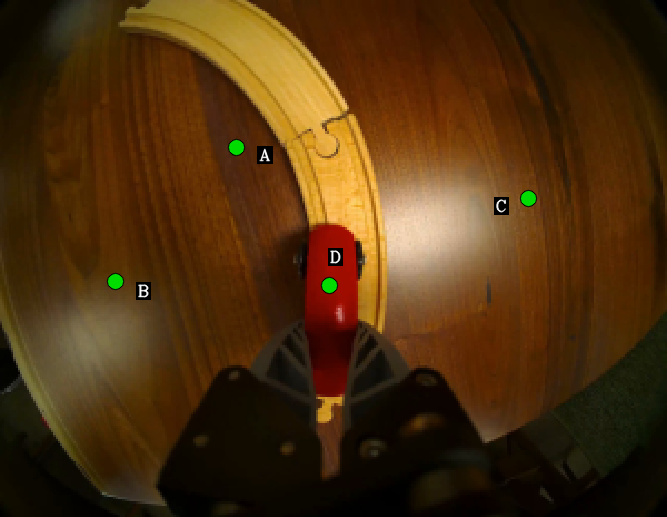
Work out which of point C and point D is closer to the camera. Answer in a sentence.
Measured from the camera, the closer of point C and point D is point D.
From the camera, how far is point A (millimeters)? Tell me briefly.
The depth of point A is 136 mm.
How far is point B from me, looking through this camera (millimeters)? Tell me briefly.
Measured from the camera, point B is 143 mm away.
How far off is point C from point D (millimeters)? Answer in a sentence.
The estimated distance from point C to point D is 146 mm.
